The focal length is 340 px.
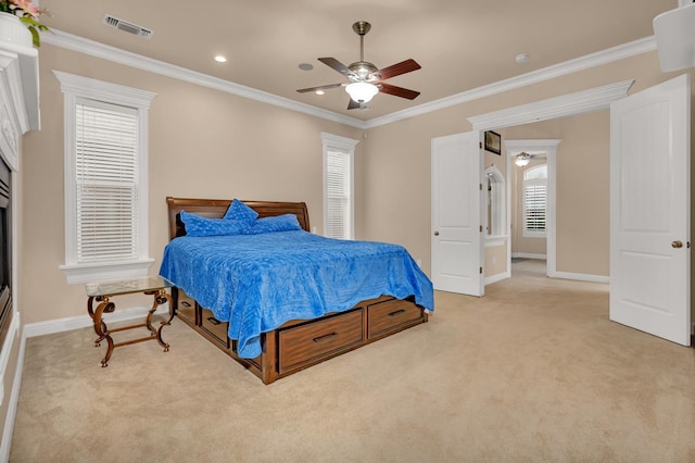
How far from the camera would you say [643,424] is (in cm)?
185

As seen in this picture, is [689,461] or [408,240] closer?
[689,461]

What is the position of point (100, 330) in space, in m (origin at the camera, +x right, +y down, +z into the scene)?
(-1.90, 0.76, 2.63)

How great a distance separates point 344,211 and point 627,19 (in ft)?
14.3

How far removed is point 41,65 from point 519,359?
5088mm

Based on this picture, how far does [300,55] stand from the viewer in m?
3.78

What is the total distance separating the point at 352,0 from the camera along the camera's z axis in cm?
279

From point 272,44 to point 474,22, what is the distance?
77.9 inches

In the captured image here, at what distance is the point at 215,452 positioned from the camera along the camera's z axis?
5.41 ft

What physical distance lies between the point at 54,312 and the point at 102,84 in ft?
7.85

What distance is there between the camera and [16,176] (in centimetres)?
261

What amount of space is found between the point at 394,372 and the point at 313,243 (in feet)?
5.12

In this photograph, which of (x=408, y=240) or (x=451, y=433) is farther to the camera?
(x=408, y=240)

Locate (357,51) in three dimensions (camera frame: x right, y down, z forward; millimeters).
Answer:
(111, -1927, 3670)

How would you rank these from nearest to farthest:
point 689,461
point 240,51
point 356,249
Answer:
point 689,461
point 356,249
point 240,51

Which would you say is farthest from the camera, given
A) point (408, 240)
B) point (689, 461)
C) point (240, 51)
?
point (408, 240)

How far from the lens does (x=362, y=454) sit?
1639 millimetres

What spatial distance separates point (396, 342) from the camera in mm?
3051

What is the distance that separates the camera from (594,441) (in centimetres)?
171

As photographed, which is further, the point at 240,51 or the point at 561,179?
the point at 561,179

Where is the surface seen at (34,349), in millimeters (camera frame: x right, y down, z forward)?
(-2691, 1012, 2939)

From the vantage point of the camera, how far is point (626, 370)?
2508 mm

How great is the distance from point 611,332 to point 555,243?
3.79 m
